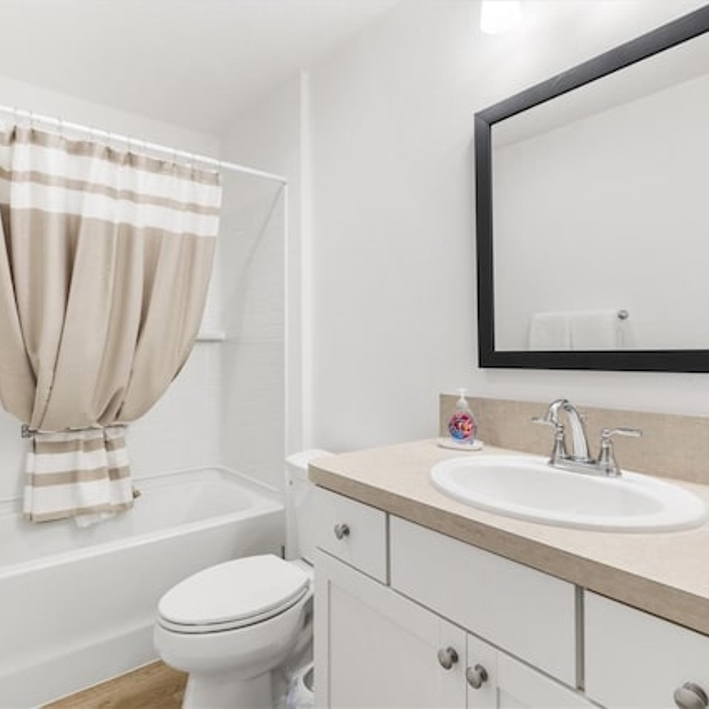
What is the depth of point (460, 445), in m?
1.346
